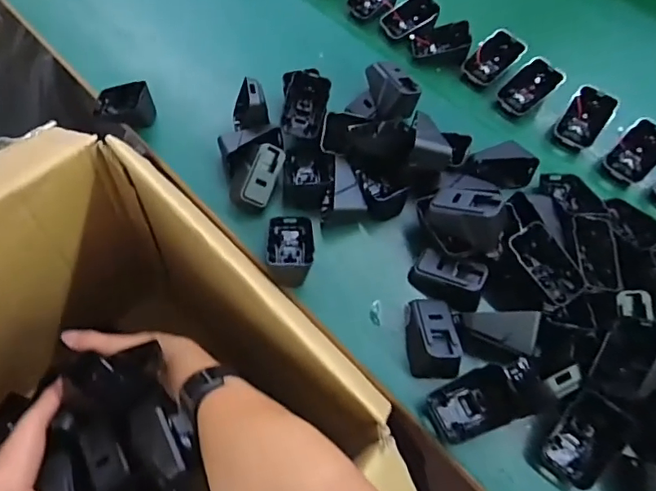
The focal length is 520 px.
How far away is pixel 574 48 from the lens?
0.926 metres

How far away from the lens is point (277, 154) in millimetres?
524

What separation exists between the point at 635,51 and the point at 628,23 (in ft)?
0.196

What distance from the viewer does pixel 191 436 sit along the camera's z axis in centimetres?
40.1

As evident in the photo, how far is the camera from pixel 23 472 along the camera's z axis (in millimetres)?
449

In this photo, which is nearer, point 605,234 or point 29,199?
point 29,199

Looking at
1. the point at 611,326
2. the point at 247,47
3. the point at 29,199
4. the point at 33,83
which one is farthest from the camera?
the point at 33,83

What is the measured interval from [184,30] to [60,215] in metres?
0.366

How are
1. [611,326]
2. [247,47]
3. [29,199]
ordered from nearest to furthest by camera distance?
[29,199] < [611,326] < [247,47]

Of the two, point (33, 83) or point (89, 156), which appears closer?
point (89, 156)

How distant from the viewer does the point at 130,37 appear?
0.708m

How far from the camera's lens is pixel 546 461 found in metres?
0.474

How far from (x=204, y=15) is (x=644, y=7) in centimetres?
65.9

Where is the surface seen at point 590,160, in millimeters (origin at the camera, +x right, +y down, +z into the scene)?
(288, -99, 609)

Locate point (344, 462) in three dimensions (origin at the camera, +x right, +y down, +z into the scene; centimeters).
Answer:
(0.7, 12.5, 32.4)

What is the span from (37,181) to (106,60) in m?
0.344

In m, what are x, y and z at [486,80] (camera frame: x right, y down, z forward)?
(0.191, -0.205, 0.640)

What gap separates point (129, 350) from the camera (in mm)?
480

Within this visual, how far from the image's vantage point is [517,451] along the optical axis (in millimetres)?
474

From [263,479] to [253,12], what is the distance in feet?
2.016

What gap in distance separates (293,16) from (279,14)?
0.023 meters

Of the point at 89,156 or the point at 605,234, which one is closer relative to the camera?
the point at 89,156

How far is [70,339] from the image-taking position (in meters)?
0.509
